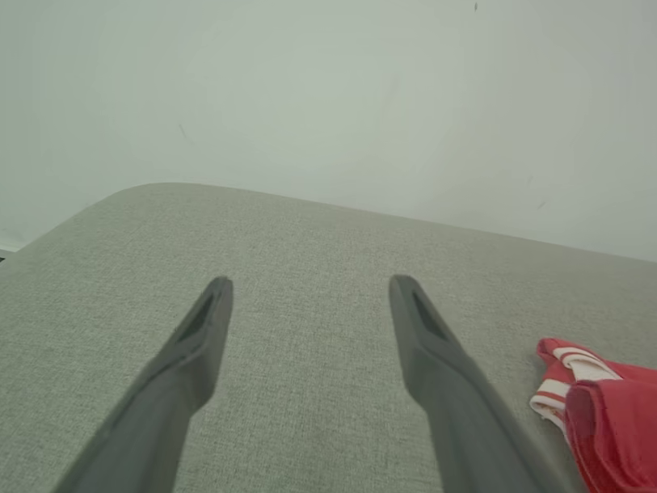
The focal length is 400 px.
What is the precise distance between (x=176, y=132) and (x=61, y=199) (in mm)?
282

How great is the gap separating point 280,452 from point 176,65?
0.598 metres

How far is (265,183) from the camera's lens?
0.665 m

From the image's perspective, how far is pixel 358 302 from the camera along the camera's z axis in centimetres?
30.1

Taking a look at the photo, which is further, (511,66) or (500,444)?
(511,66)

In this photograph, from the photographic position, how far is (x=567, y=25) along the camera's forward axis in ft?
1.779

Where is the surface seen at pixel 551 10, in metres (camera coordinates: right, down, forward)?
(0.289, -0.306, 0.537)

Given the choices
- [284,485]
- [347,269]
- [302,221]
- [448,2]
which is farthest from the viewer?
[448,2]

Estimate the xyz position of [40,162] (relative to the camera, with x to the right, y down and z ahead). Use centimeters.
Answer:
(-52.3, -15.4, 69.3)

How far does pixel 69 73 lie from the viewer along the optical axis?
2.049 ft

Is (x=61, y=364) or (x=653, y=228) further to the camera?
(x=653, y=228)

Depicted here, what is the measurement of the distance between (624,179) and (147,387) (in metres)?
0.734

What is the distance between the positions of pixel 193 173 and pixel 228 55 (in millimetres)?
193

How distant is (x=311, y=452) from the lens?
197 millimetres

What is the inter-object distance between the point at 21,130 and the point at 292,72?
0.497 metres

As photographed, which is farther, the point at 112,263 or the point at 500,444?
the point at 112,263

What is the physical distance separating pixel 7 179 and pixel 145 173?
0.295 meters

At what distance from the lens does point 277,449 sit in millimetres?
195

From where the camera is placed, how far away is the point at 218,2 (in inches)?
22.34

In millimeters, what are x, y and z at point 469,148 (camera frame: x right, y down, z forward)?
(211, -147, 615)

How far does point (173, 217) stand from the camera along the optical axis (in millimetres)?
407

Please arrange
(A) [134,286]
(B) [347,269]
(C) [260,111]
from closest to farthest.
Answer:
(A) [134,286] < (B) [347,269] < (C) [260,111]

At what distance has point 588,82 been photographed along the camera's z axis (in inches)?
22.29
